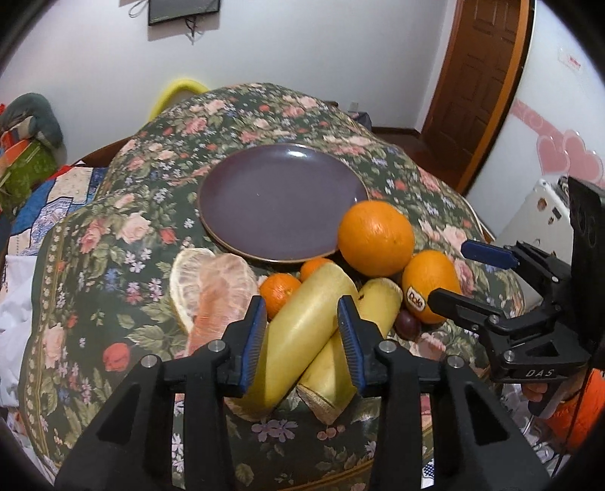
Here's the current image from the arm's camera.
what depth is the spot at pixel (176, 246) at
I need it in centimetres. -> 20.6cm or so.
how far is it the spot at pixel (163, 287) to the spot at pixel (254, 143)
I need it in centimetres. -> Best guess: 34.5cm.
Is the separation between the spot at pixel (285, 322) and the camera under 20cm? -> yes
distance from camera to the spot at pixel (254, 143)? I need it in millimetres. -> 425mm.
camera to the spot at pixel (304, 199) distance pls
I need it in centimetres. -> 26.5cm, roughly.
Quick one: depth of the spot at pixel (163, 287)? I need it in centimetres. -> It's 17.6cm away.
